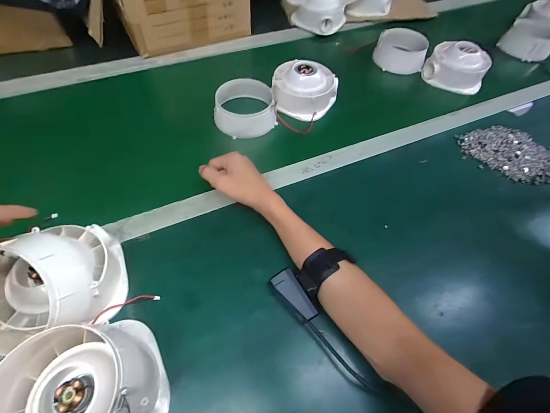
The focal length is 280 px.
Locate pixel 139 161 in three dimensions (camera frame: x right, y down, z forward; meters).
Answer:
(-0.265, -0.087, 0.556)

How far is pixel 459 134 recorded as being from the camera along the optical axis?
22.59 inches

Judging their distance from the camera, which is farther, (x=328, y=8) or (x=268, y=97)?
(x=328, y=8)

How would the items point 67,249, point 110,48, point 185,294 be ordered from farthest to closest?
point 110,48 > point 185,294 > point 67,249

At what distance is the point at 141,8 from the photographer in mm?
592

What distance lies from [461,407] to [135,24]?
0.808m

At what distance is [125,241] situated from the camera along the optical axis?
418 mm

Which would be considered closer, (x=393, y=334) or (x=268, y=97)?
(x=393, y=334)

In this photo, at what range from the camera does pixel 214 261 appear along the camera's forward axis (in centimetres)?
39.0

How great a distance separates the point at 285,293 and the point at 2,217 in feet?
1.001

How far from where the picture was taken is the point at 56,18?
25.14 inches

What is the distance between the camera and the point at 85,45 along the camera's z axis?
27.44 inches

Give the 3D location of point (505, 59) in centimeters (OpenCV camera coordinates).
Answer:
(64.3, -40.9, 78.9)

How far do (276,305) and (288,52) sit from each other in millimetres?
697

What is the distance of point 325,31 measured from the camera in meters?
0.762

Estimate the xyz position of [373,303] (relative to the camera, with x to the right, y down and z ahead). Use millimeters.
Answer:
(113, 112, 328)

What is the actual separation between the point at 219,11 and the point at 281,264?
62.1cm

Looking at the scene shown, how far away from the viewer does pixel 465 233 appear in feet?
2.113

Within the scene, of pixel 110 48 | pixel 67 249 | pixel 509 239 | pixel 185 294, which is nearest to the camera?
pixel 67 249

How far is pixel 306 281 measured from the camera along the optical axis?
1.188ft

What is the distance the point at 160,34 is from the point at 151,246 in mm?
516

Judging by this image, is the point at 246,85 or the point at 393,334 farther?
the point at 246,85

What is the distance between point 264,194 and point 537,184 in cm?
49.8
